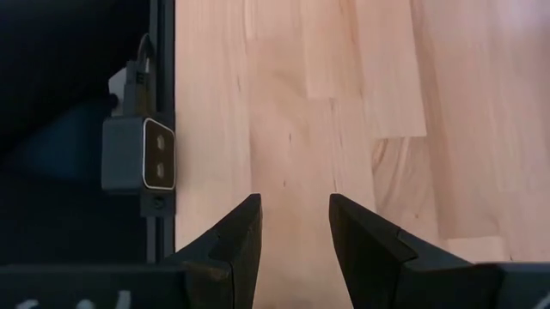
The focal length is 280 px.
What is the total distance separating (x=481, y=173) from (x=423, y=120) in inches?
2.35

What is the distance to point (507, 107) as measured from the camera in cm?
22.0

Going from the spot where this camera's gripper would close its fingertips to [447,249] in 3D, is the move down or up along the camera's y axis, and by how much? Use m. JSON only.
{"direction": "down", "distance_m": 0.050}

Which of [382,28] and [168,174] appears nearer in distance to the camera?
[168,174]

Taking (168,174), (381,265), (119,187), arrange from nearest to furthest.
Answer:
(381,265)
(119,187)
(168,174)

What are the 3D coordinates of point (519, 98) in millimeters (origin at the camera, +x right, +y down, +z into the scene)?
(198, -47, 221)

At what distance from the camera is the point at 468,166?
0.213 meters

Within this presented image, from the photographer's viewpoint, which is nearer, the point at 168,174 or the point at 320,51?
the point at 168,174

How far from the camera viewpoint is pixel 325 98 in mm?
220

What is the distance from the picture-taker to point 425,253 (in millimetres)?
61

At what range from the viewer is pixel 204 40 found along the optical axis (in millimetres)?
227

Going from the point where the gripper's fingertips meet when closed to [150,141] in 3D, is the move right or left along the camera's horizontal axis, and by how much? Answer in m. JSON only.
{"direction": "left", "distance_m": 0.084}

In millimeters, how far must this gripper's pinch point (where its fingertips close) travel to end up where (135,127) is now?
109

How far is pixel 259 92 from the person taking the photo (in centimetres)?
22.0

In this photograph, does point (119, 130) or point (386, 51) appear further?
point (386, 51)

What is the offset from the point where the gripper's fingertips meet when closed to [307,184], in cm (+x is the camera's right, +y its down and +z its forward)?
(1.5, 0.2, 10.1)

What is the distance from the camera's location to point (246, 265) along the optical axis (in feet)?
0.234

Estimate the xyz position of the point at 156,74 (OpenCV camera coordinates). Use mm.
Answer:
(-92, -66, 221)

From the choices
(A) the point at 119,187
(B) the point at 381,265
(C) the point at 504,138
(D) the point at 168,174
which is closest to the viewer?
(B) the point at 381,265

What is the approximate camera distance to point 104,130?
15.9 centimetres

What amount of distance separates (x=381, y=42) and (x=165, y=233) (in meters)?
0.226

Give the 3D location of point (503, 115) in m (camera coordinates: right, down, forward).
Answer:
(0.183, -0.033, 0.219)

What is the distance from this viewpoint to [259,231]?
0.299 feet

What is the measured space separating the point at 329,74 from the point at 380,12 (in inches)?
2.79

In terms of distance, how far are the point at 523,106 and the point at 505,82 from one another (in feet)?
0.077

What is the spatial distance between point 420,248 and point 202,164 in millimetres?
172

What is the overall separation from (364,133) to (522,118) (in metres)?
0.128
